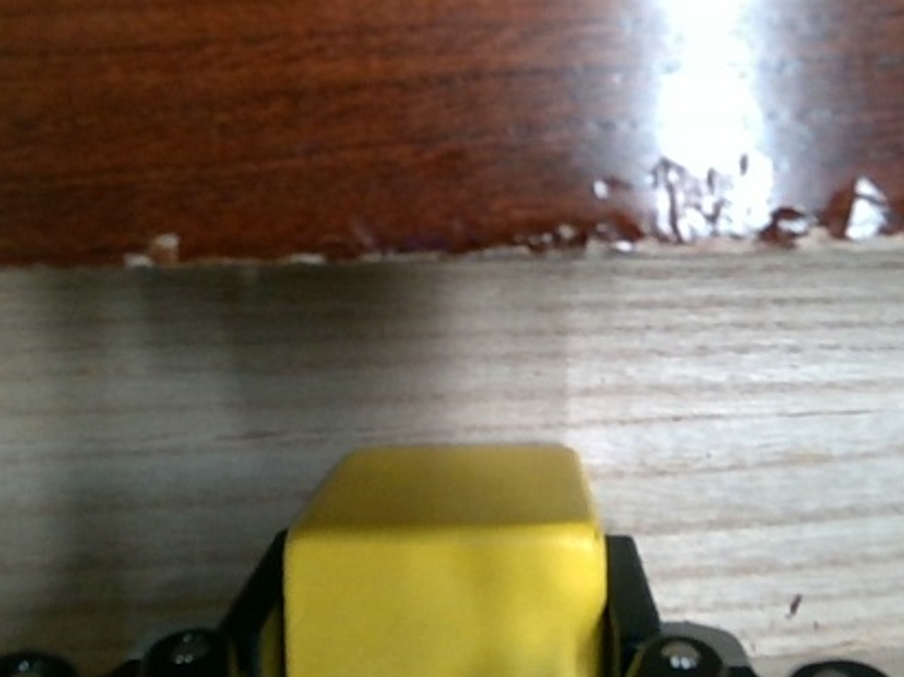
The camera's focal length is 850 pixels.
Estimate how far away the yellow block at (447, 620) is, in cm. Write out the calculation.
Real size ≈ 4.8 cm
Edge pixels: (287, 620), (601, 620)
Size in the image = 601 - 287 = 314 px
Distance = focal length * real size / size in the image = 850 * 4.8 / 314 = 13.0 cm
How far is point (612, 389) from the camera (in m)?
0.182
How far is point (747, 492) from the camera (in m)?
0.185
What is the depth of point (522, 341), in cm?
18.0
